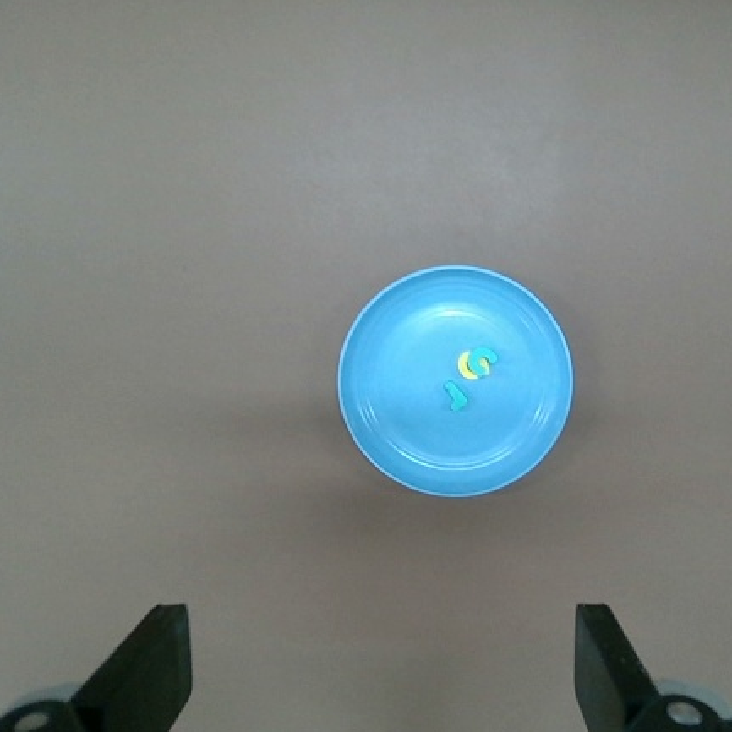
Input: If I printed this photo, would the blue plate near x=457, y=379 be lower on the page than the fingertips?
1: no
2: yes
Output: 1
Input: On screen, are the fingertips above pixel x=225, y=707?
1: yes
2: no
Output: 1
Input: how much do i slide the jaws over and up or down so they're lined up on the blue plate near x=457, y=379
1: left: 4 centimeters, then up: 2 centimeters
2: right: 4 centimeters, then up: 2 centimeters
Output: 2
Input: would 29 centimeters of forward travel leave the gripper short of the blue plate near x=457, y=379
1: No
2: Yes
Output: 2
